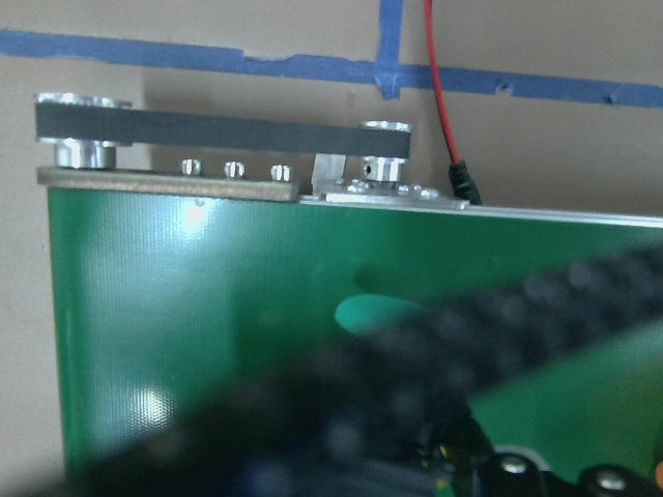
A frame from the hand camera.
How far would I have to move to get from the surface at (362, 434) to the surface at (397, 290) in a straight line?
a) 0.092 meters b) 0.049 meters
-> b)
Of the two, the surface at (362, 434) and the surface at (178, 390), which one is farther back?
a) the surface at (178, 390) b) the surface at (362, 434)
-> a)
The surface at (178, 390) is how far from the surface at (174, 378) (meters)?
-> 0.005 meters
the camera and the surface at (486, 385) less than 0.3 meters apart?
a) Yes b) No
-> a)
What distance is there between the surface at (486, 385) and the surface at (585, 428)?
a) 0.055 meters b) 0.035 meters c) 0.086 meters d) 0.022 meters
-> a)
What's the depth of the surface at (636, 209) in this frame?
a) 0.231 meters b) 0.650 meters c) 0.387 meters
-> a)
